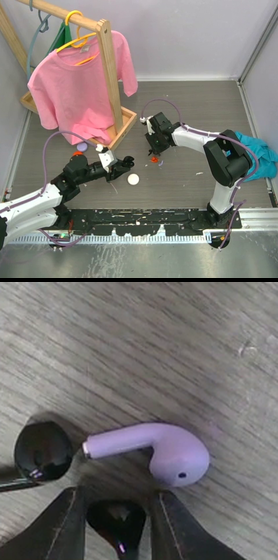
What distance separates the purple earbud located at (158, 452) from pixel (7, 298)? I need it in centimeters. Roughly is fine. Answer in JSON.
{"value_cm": 5}
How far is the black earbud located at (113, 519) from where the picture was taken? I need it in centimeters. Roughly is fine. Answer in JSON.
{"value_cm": 15}
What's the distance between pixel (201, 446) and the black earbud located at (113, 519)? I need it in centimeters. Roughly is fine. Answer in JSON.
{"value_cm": 3}
